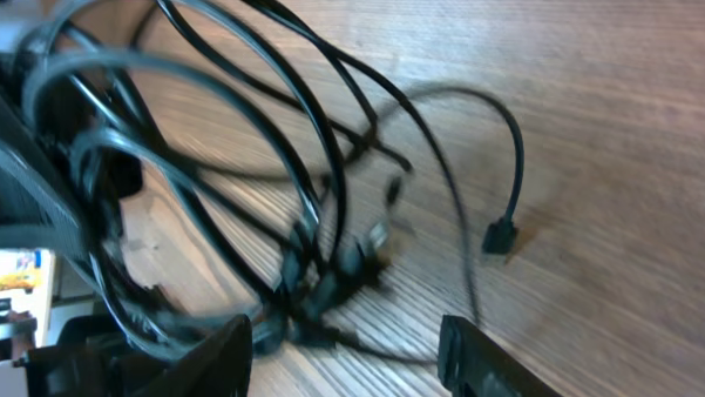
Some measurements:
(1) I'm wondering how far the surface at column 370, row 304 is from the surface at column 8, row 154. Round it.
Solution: 22 cm.
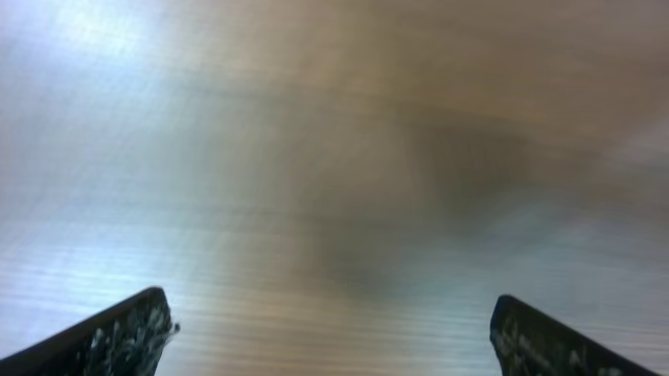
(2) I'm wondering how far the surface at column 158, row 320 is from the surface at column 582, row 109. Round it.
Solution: 26 cm.
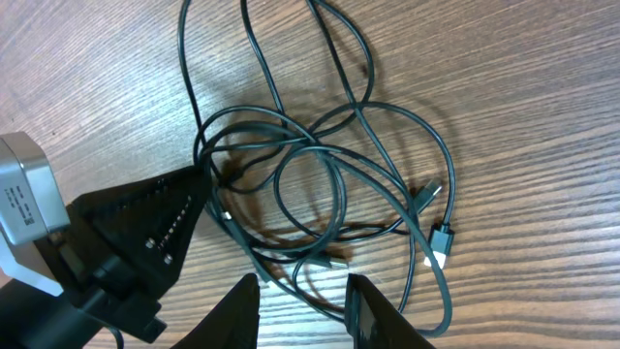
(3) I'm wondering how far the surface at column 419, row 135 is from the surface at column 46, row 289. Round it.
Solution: 22 cm.
